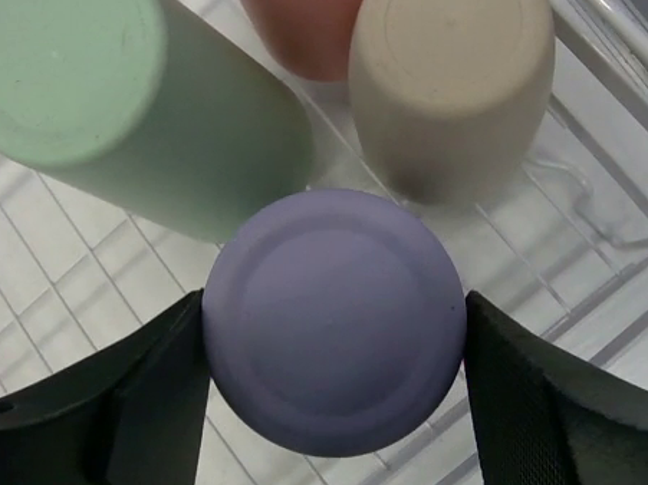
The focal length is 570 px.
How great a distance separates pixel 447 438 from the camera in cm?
29.2

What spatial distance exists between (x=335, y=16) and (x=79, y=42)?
96 millimetres

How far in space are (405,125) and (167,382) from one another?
10.1 centimetres

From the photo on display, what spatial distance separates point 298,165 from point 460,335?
0.147 m

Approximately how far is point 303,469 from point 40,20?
0.246m

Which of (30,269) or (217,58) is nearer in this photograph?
(217,58)

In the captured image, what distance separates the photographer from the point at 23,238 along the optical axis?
33.9cm

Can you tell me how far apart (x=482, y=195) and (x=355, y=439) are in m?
0.133

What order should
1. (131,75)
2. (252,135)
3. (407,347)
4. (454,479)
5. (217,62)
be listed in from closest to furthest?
(407,347) < (131,75) < (217,62) < (252,135) < (454,479)

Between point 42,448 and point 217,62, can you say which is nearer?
point 42,448

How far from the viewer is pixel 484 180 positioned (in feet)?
0.674

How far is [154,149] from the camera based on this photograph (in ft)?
0.515

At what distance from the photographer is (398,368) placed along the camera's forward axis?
0.121 m

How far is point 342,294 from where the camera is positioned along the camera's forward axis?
0.122 m

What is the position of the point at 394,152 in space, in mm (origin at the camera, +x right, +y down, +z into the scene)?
(24, -31, 194)

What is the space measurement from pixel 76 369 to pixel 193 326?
33 mm

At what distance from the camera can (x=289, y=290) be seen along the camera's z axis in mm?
123

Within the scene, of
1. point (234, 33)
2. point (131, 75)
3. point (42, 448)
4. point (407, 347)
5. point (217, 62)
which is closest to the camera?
point (42, 448)

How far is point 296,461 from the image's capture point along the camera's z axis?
304mm

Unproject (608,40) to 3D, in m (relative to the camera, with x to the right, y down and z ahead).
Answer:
(0.152, -0.108, 0.293)

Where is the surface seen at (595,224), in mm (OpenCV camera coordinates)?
(139, -9, 284)

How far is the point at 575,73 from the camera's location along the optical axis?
291 mm

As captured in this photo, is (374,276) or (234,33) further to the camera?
(234,33)
